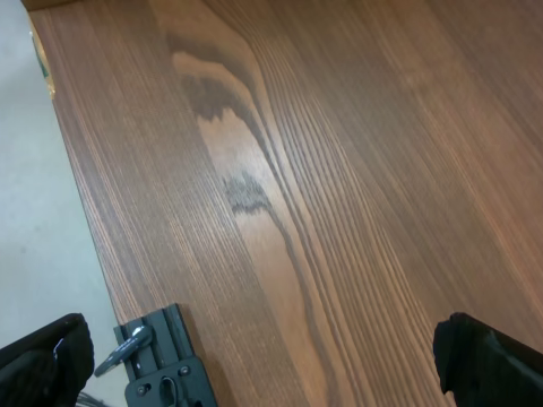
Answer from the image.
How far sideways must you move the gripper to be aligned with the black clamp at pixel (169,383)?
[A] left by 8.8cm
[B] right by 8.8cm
A

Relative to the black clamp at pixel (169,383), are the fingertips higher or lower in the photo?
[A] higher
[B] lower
A

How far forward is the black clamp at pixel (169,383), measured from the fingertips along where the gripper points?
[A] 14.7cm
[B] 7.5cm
A

